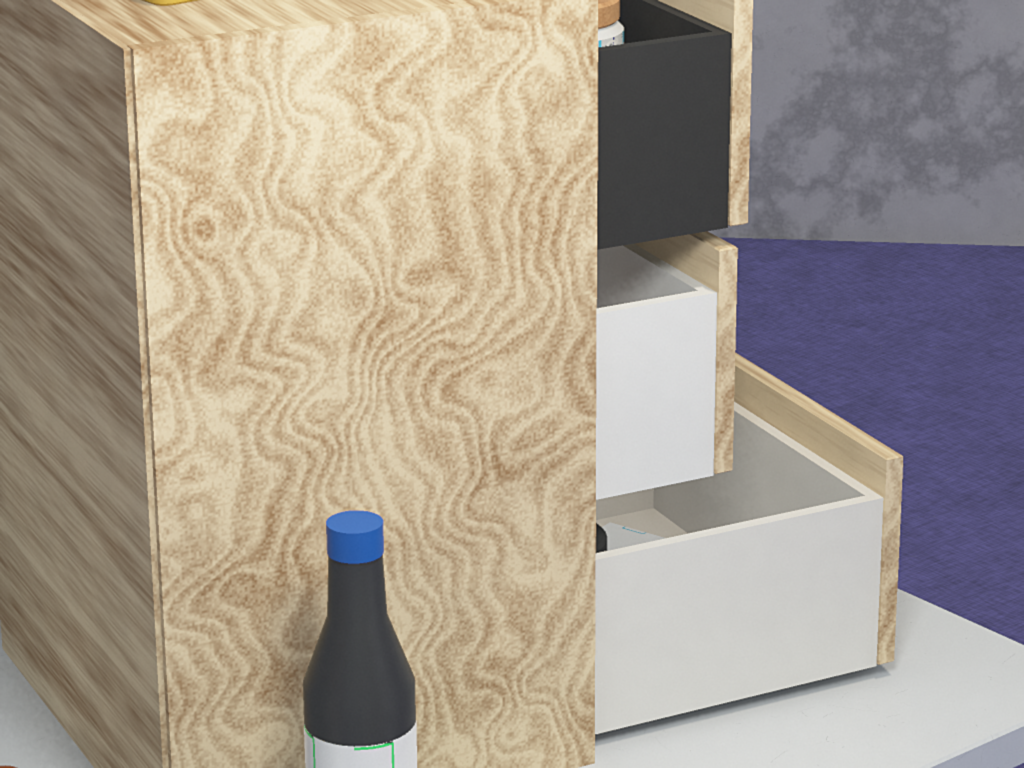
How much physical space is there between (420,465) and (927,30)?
9.813ft

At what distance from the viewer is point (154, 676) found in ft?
5.45

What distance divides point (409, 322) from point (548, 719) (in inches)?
10.92

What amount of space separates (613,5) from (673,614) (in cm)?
36.8

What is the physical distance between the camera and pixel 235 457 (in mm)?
1628

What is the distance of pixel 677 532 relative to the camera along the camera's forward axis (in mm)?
2090

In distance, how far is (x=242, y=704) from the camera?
168.1 centimetres

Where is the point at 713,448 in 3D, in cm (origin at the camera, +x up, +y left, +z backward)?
(-3.8, -12.0, -179.0)

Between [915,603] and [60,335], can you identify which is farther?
[915,603]

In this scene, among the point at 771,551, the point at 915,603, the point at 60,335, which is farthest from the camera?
the point at 915,603

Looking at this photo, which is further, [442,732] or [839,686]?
[839,686]

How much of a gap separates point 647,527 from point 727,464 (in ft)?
1.01

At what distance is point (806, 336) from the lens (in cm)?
427.7

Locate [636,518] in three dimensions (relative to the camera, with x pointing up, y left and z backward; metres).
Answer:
(-0.094, -0.087, -2.112)

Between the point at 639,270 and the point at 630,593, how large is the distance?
0.640 feet

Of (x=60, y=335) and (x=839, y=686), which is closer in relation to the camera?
(x=60, y=335)

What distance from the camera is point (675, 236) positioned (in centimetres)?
172.9

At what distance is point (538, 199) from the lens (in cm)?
166.0

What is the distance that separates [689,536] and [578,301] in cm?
19.2

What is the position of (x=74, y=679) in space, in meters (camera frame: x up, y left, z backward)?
(-0.178, 0.263, -1.811)

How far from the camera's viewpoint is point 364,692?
1.58m

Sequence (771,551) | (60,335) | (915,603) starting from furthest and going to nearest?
(915,603) → (771,551) → (60,335)

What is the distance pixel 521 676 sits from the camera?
5.776 ft
